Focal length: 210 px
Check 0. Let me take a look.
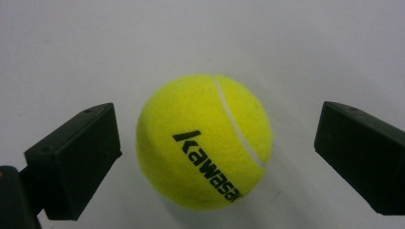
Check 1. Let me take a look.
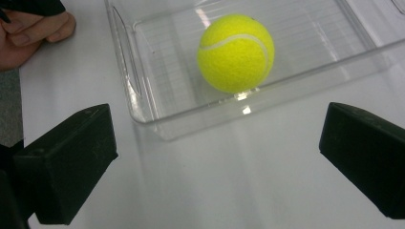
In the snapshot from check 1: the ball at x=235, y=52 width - 65 millimetres.
